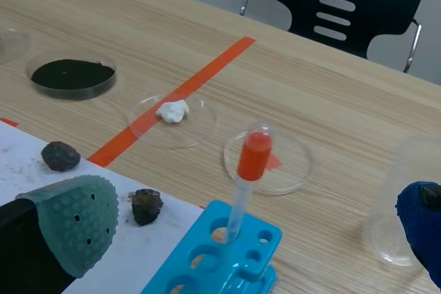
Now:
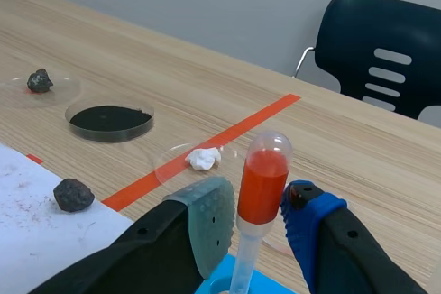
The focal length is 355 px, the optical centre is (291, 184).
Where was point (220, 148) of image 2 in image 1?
[186, 99]
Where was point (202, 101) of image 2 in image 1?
[159, 49]
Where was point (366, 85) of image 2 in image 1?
[317, 14]
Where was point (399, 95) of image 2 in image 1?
[349, 23]
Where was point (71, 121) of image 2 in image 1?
[33, 79]
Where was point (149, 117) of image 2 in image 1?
[112, 72]
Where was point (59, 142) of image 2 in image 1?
[27, 103]
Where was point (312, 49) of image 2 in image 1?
out of view
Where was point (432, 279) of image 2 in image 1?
[374, 204]
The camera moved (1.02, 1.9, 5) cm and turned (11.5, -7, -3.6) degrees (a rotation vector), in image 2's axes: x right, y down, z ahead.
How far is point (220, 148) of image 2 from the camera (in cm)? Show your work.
Same point in image 1: (186, 99)
Lens distortion: small
Corrected for the turn = (186, 99) rotated by (-11.5, 7, 3.6) degrees = (237, 168)
Parallax in y = 168 - 148 = 20 px
Pixels from centre = 168 - 184 = -16 px
Depth = (focal length * move down - pixels from centre * move ahead) / parallax = (355 * 1.9 - (-16) * 5) / 20 = (674.5 - (-80)) / 20 = 754.5 / 20 = 37.7 cm
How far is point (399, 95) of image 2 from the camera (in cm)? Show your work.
Same point in image 1: (349, 23)
Lens distortion: small
Corrected for the turn = (349, 23) rotated by (-11.5, 7, 3.6) degrees = (397, 105)
Parallax in y = 105 - 95 = 10 px
Pixels from centre = 105 - 184 = -79 px
Depth = (focal length * move down - pixels from centre * move ahead) / parallax = (355 * 1.9 - (-79) * 5) / 10 = (674.5 - (-395)) / 10 = 1069.5 / 10 = 107.0 cm
